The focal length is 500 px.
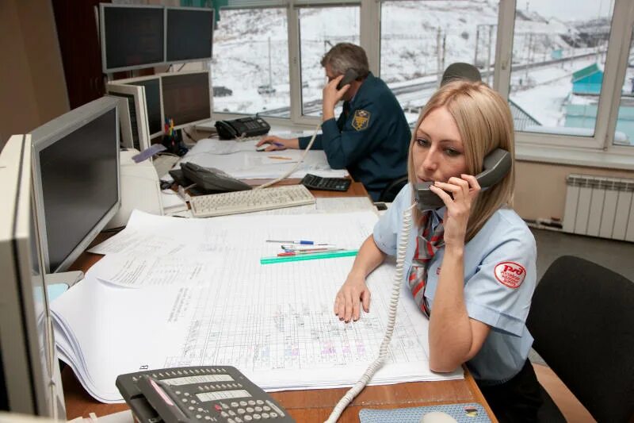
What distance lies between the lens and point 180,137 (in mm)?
2750

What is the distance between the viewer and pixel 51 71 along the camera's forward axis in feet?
10.9

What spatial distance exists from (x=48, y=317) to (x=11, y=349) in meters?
0.33

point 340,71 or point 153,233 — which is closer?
point 153,233

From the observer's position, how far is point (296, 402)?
0.81 meters

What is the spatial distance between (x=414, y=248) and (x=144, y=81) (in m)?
1.62

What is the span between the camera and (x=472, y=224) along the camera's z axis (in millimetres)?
1019

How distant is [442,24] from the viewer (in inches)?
136

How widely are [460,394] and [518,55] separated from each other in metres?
3.04

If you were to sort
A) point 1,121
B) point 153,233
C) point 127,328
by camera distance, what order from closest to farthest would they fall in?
point 127,328, point 153,233, point 1,121

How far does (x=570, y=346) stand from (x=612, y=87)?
2.52 m

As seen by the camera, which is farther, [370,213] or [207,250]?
[370,213]

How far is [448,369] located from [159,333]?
0.53 m

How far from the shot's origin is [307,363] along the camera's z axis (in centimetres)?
87

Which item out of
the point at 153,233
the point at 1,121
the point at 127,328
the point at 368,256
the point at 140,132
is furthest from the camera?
the point at 1,121

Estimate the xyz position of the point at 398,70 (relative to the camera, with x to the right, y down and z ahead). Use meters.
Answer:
(0.60, -1.04, 3.70)

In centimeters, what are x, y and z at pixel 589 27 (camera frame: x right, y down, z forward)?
(167, -113, 309)

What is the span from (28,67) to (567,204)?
11.6ft

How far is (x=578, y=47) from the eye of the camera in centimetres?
317

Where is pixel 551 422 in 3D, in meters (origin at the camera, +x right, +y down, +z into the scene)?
(0.54, 0.49, 1.16)

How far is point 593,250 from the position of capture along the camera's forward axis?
120 inches

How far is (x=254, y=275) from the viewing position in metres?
1.18

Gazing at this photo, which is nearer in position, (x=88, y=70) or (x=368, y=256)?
(x=368, y=256)
